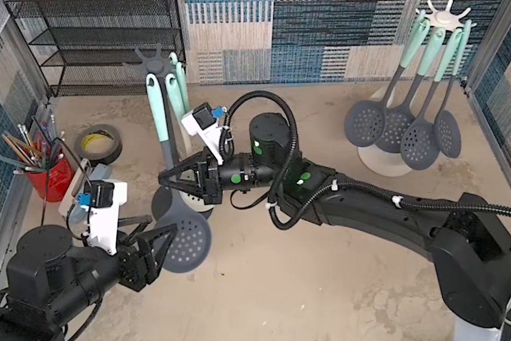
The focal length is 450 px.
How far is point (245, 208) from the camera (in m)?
0.75
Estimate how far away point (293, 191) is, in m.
0.65
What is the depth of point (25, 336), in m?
0.47
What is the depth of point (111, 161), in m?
1.08
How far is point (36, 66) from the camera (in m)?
1.01
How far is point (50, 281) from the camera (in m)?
0.48
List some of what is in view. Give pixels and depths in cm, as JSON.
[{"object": "grey skimmer", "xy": [396, 118], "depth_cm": 95.7}, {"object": "grey skimmer", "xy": [364, 121], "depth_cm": 97.3}, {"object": "grey skimmer", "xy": [420, 142], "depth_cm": 93.5}, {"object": "grey skimmer", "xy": [447, 132], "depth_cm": 95.5}, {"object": "red pencil cup", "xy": [35, 152], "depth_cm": 96.8}, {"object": "black wire mesh shelf", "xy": [87, 23], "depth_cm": 110.2}]
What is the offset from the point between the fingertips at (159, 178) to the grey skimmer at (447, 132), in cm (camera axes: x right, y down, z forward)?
57.3, -7.3, 23.3
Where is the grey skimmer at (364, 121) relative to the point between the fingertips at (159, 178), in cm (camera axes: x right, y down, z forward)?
40.2, -9.7, 25.2
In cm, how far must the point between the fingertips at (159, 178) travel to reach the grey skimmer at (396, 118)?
53.2
